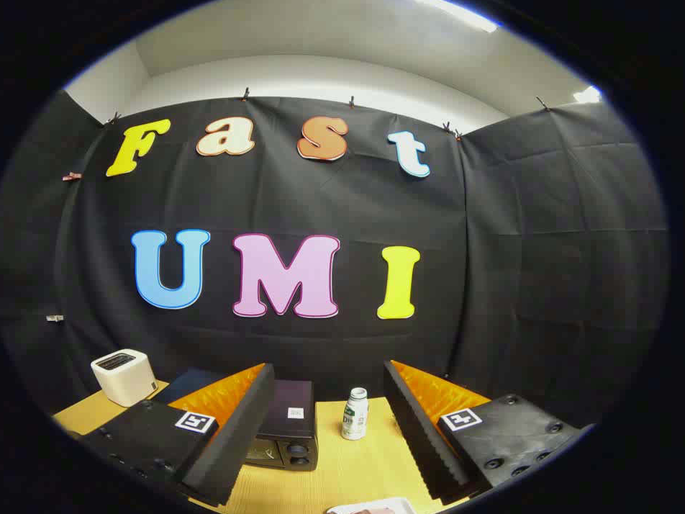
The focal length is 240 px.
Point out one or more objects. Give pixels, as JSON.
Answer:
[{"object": "wooden table", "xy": [362, 466]}]

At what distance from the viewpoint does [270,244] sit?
766 millimetres

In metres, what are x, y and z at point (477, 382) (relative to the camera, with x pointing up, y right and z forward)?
(-0.609, 0.593, 0.753)

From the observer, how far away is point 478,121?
1.265 m

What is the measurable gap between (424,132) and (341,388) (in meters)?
1.439

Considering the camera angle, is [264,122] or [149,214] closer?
[149,214]

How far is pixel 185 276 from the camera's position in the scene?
26.76 inches

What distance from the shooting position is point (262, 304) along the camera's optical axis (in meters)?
0.737

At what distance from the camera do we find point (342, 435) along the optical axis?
440 mm

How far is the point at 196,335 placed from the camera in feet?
2.162

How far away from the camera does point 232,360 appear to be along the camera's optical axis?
2.224 ft

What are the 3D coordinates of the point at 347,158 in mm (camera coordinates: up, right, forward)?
(465, 23, 895)

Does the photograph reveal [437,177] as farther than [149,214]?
Yes

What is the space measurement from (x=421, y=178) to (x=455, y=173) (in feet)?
0.829

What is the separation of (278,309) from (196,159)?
2.464ft

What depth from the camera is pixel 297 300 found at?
2.528 feet

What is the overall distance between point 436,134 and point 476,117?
72.0 cm
